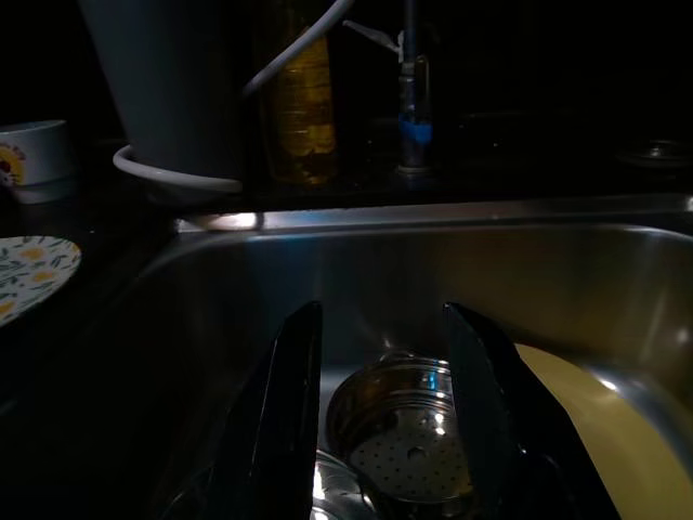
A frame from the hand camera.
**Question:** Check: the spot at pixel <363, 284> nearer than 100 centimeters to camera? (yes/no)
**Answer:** yes

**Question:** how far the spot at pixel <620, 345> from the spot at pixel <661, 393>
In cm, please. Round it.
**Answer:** around 5 centimeters

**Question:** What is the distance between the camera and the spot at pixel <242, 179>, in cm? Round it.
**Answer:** around 46 centimeters

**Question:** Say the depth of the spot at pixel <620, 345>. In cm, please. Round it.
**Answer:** around 42 centimeters

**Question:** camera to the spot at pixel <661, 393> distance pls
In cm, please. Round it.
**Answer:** around 39 centimeters

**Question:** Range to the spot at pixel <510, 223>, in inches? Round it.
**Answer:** around 16 inches

